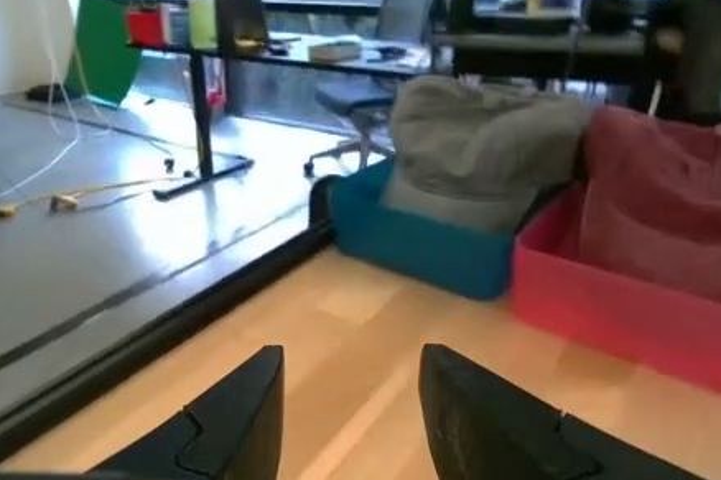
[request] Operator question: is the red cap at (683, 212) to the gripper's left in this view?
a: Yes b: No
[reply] b
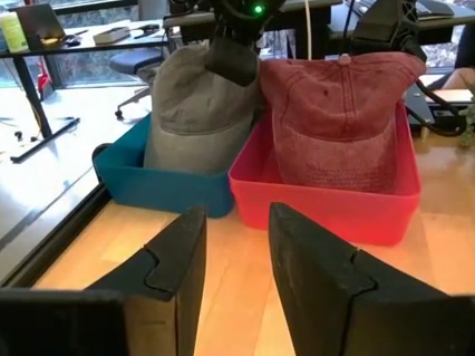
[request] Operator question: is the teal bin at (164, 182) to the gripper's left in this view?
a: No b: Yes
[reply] b
